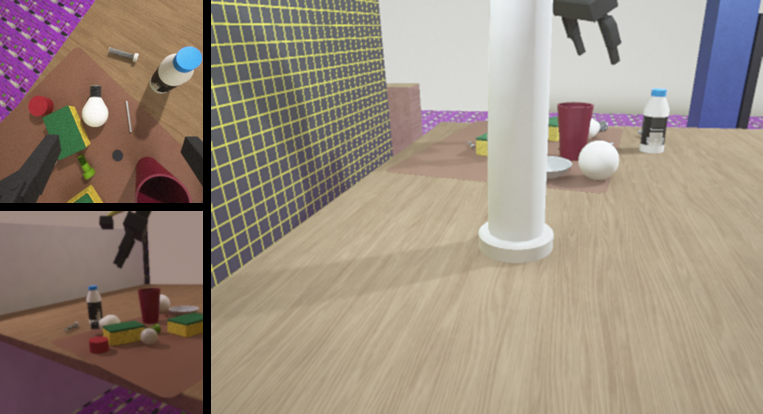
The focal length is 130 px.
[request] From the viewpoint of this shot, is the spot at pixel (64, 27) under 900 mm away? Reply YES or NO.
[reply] NO
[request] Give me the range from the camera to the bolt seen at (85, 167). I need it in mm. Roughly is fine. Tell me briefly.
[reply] 275 mm or so.
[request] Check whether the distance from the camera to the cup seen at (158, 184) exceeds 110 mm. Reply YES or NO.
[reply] YES
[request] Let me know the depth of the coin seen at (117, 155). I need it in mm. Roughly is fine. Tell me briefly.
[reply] Roughly 283 mm from the viewpoint.
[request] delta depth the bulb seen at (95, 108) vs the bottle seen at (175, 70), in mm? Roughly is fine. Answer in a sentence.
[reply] Depth difference is 74 mm.
